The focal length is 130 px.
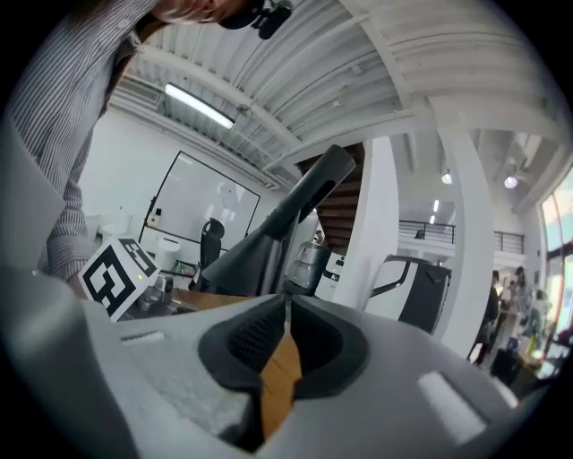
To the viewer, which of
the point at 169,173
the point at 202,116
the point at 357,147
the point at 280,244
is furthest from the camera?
the point at 202,116

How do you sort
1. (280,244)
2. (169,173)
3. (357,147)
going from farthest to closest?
(357,147) > (169,173) > (280,244)

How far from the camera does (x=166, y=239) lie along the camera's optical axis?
215.2 cm

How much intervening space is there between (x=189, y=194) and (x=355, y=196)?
2582mm

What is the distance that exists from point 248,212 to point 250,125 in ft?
5.397

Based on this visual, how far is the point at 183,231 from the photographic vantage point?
4.348 feet

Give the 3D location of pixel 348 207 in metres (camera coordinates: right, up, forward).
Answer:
(1.231, 0.410, 2.574)

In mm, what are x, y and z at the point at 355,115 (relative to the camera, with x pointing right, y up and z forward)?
(867, 1431, 1315)

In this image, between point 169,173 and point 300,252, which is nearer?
point 169,173

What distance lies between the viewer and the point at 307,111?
1.541 meters

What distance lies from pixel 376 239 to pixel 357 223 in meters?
0.603

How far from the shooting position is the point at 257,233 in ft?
0.678

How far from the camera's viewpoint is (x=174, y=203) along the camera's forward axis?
1225mm

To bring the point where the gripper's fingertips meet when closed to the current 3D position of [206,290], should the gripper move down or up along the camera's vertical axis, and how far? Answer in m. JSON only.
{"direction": "down", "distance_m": 0.565}

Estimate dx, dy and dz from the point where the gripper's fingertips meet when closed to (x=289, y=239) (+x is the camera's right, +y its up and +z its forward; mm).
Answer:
(10, 37, 80)

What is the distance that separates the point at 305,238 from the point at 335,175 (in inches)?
162.49

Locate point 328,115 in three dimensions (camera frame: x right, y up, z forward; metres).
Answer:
(0.556, 1.543, 1.499)

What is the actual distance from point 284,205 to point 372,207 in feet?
4.734

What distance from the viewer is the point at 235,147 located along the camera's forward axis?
286.3cm

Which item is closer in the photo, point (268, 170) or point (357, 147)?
point (357, 147)

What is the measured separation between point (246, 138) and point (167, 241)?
8.175 ft

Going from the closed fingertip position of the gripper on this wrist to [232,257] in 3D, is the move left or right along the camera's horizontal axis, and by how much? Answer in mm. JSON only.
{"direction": "left", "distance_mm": 75}

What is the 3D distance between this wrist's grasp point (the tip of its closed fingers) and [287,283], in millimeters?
2575

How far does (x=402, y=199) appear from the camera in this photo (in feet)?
15.918

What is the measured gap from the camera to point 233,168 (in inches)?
127.18

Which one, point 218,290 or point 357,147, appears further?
point 357,147

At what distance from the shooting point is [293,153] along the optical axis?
217.7cm
